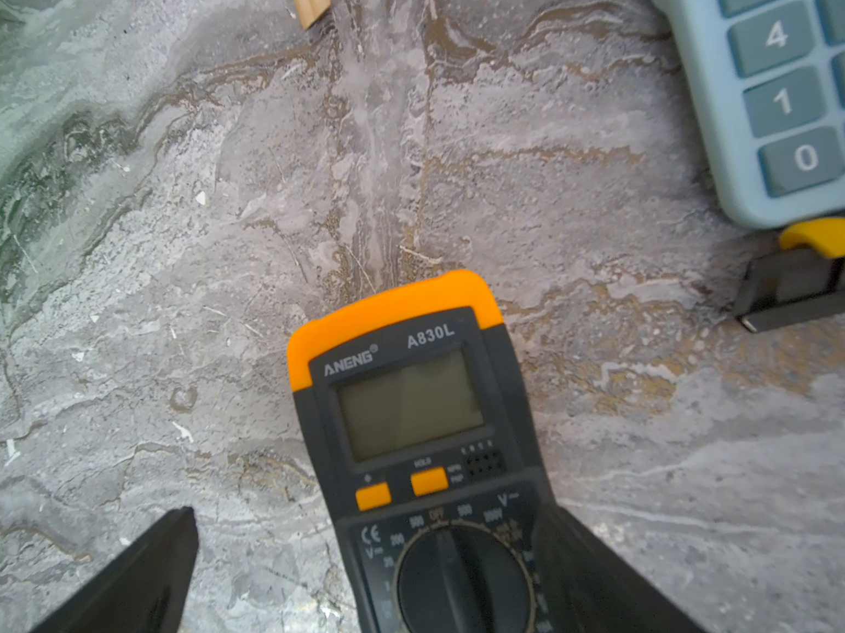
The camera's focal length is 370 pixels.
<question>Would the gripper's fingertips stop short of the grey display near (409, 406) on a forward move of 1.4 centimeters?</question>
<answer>yes</answer>
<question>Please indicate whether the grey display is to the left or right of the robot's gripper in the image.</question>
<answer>right</answer>
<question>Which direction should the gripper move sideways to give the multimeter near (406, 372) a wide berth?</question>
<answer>left</answer>
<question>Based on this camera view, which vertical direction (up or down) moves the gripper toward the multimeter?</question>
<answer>up</answer>
